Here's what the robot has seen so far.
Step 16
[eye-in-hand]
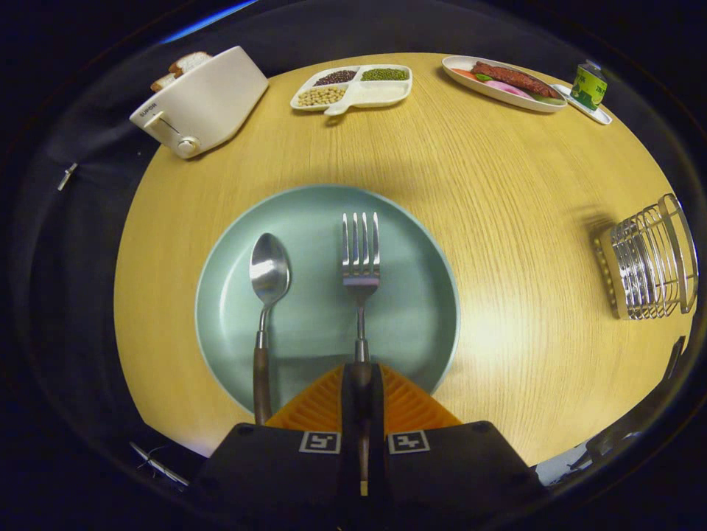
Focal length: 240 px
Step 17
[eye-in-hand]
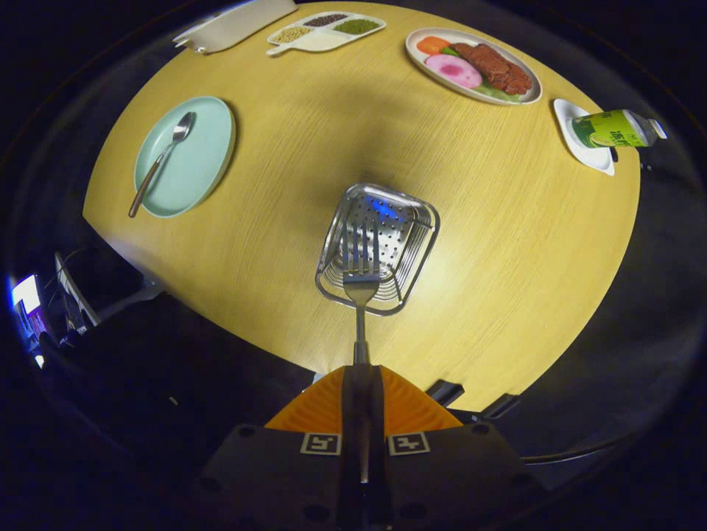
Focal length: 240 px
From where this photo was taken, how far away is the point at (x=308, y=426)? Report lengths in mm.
75 mm
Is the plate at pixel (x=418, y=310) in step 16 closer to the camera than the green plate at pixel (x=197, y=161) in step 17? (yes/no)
yes
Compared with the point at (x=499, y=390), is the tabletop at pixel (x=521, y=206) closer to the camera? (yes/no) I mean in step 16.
no
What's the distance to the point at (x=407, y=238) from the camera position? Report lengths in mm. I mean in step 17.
242 mm
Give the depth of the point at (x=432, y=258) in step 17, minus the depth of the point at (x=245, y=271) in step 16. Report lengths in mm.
69 mm
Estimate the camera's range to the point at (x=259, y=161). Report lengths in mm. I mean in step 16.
247 mm
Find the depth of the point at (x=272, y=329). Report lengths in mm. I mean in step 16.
180 mm
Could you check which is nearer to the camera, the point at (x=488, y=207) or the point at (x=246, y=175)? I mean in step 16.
the point at (x=488, y=207)
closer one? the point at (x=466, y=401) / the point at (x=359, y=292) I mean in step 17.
the point at (x=359, y=292)
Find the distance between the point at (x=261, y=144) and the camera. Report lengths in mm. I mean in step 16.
258 mm
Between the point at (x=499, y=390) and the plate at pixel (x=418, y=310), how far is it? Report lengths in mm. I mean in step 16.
97 mm
